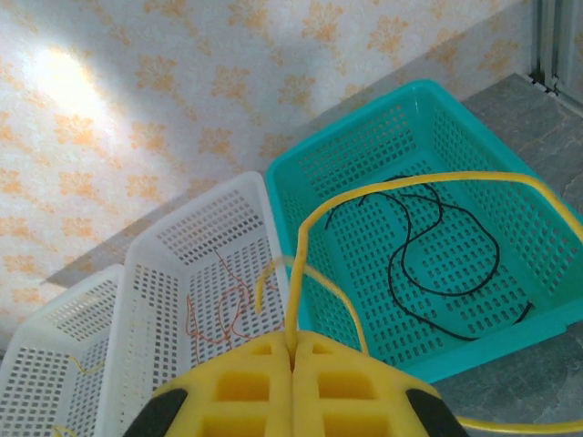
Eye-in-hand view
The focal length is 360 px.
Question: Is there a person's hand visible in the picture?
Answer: No, there isn't

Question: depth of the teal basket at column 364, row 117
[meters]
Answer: 0.497

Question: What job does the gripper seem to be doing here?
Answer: Sorting cables into baskets

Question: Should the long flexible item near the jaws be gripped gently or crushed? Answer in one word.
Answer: Gently

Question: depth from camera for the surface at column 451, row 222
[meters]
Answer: 0.451

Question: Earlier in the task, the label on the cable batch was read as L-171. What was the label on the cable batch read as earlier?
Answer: L-171

